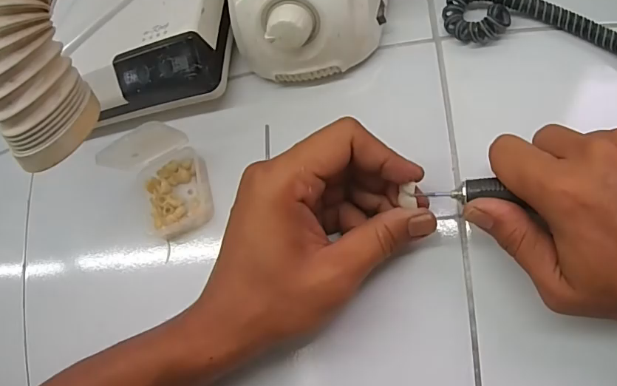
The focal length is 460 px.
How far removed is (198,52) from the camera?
0.289m

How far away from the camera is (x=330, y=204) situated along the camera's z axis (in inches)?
10.48

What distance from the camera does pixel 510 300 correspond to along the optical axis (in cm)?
23.9

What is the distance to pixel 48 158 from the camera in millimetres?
219

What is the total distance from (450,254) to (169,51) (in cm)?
22.5

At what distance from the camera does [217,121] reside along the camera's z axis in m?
0.335

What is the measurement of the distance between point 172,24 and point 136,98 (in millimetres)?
61

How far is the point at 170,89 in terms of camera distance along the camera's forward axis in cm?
30.5

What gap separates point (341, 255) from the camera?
225 millimetres

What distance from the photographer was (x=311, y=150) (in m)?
0.224

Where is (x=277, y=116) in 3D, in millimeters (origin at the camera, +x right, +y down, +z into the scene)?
(-23, -54, 320)

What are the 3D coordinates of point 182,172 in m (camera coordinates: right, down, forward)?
(-0.094, -0.015, 0.326)

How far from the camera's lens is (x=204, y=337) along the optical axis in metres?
0.229

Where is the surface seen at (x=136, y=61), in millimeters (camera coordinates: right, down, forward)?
(-126, -92, 299)
